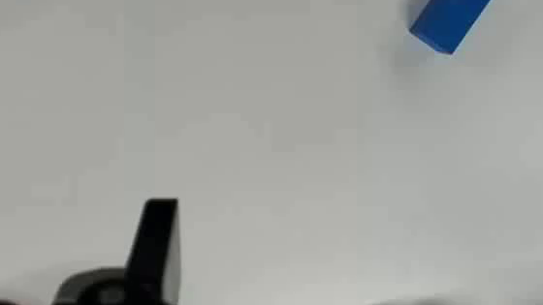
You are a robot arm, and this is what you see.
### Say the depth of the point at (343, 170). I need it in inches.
22.5 in

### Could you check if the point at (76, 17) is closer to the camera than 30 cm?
no

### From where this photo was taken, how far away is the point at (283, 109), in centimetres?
55.4 cm

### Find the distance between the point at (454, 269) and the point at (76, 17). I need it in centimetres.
36.5 cm

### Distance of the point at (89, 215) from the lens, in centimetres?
56.0 cm

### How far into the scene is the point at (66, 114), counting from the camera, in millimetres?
540 mm

